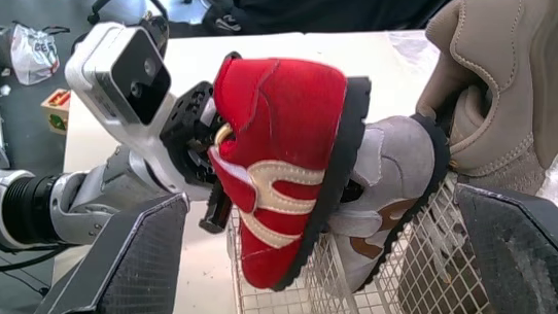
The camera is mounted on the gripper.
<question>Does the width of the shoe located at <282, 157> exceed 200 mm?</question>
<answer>Nope.</answer>
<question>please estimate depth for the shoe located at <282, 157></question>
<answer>17 cm.</answer>
